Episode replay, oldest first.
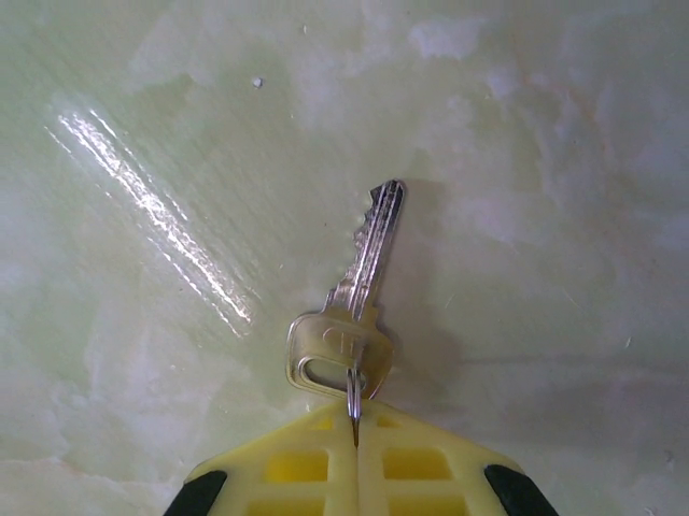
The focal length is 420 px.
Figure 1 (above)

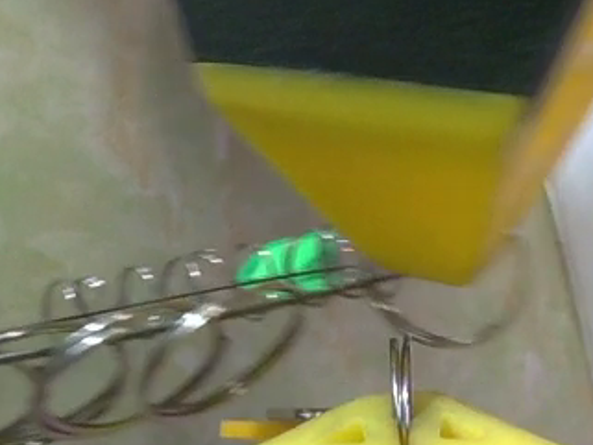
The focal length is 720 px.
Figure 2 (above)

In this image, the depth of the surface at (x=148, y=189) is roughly 27.0 cm.
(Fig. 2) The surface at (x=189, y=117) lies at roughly 28.6 cm from the camera.
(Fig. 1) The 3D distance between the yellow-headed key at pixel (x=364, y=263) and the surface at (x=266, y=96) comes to 4.1 cm.
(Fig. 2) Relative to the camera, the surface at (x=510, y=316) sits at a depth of 39.1 cm.
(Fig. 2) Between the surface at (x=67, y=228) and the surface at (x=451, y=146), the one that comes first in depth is the surface at (x=451, y=146).
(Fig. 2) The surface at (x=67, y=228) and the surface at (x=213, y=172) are 6.1 cm apart.
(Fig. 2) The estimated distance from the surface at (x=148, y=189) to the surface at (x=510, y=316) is 21.8 cm.
